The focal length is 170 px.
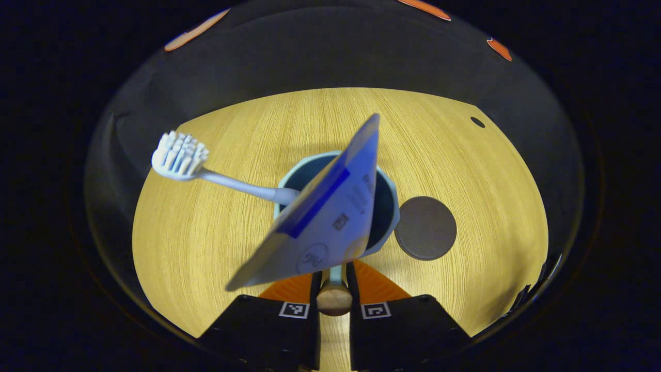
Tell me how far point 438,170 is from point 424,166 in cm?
2.7

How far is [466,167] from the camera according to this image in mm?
230

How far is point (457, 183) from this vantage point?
0.701ft

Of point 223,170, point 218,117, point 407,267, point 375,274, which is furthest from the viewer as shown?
point 218,117

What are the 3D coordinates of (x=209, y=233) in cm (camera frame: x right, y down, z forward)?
(-17.7, 7.3, 18.7)

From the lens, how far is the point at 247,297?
68mm

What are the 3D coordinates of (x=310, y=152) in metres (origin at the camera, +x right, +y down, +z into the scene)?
(-0.032, -0.066, 0.252)

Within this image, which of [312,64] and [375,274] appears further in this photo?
[312,64]

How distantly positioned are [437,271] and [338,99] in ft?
1.355

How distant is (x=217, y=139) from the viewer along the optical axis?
290mm

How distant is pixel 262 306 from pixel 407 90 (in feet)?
1.821

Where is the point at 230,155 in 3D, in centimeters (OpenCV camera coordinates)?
(-18.7, -7.3, 26.1)

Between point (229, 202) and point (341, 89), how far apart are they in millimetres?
395

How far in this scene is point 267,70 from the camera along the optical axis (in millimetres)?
282

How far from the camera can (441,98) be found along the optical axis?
0.349 metres

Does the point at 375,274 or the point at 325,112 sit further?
the point at 325,112

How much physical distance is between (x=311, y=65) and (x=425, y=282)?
51.2 cm

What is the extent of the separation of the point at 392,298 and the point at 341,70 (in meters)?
0.464

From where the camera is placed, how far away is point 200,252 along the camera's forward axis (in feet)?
0.558

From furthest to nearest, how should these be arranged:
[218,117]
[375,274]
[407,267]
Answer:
1. [218,117]
2. [407,267]
3. [375,274]

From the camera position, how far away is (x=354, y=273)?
10.6 centimetres

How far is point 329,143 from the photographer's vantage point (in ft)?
0.853

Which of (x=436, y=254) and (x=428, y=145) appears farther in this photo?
(x=428, y=145)
